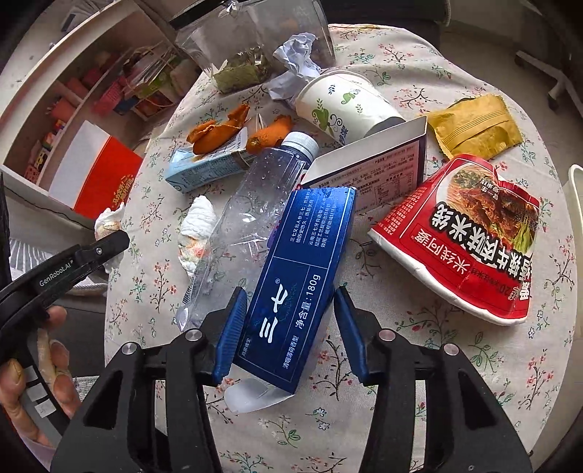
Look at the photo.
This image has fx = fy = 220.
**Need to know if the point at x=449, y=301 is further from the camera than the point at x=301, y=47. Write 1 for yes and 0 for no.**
0

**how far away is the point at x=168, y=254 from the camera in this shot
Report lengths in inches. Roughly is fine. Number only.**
9

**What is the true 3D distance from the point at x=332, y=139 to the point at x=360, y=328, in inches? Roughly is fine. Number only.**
7

